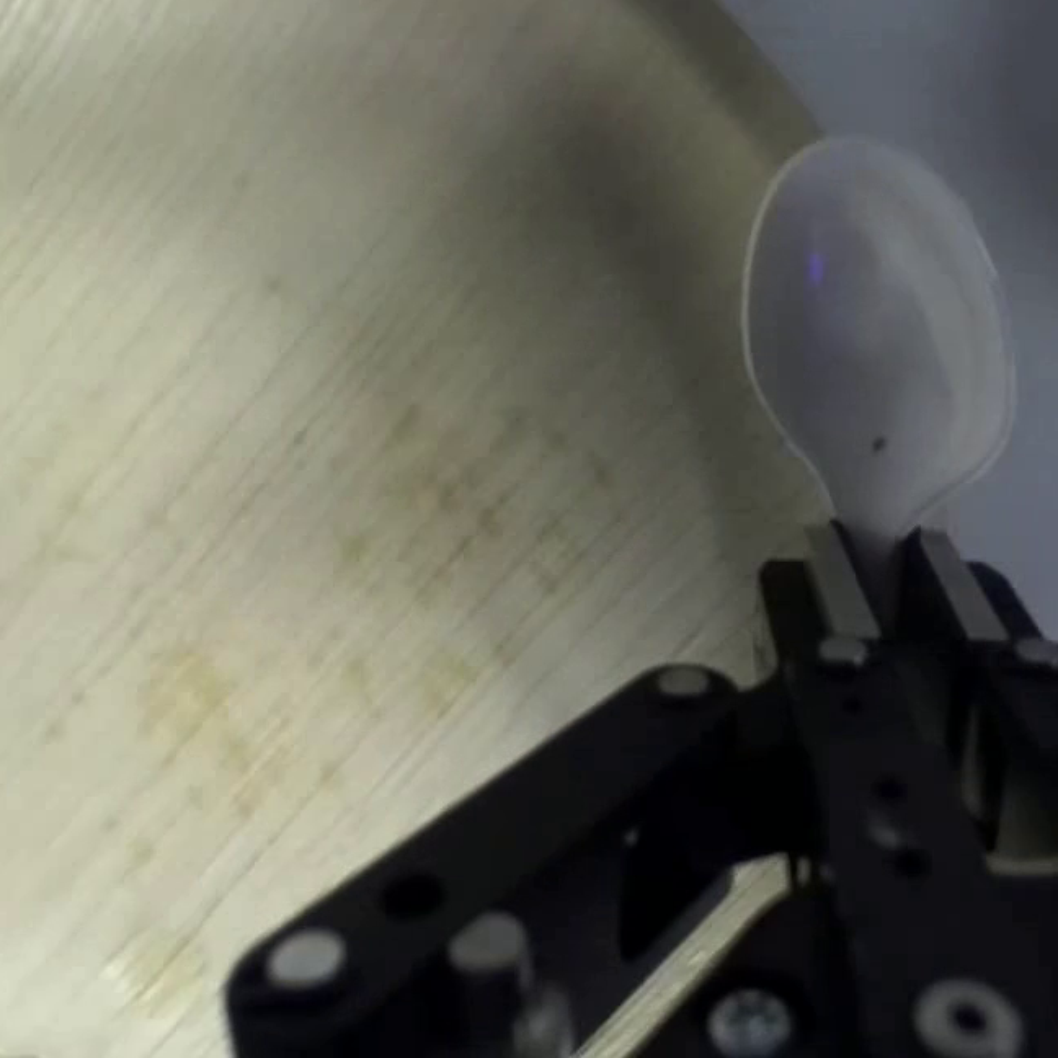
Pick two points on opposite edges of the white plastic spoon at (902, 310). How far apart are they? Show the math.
Physical size ~ 4.1 cm
Endpoints: (763, 404), (988, 253)
Size in pixels = sqrt((988 - 763)**2 + (404 - 253)**2) = 271 px
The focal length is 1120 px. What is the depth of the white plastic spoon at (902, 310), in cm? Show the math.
Distance from the camera = focal length * physical size / size in pixels = 1120 * 4.1 / 271 = 16.9 cm
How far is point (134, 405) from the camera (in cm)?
19.7
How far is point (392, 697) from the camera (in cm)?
20.5
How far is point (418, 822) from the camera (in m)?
0.206
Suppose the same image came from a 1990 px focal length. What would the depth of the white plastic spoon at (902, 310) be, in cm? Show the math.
Distance from the camera = focal length * physical size / size in pixels = 1990 * 4.1 / 271 = 30.1 cm
